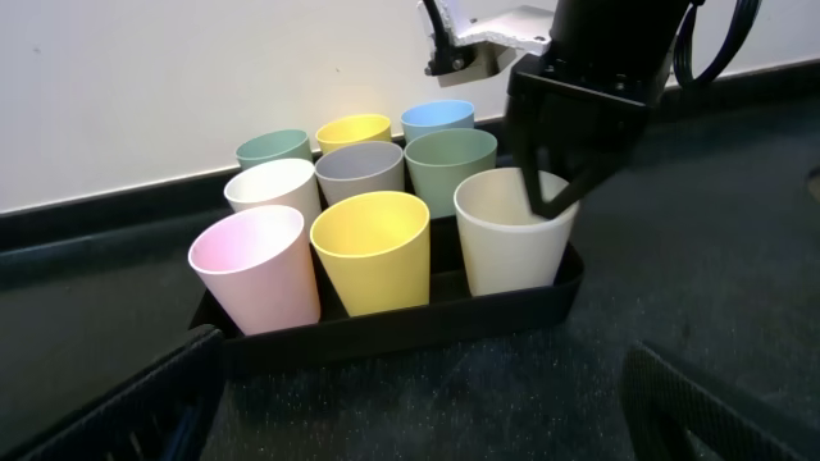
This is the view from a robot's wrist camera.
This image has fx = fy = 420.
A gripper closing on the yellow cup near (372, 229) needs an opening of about 6.5 centimetres.
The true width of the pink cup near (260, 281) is 6.6 centimetres.
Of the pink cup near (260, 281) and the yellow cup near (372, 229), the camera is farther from the yellow cup.
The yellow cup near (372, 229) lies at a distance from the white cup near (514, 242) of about 10.1 centimetres.
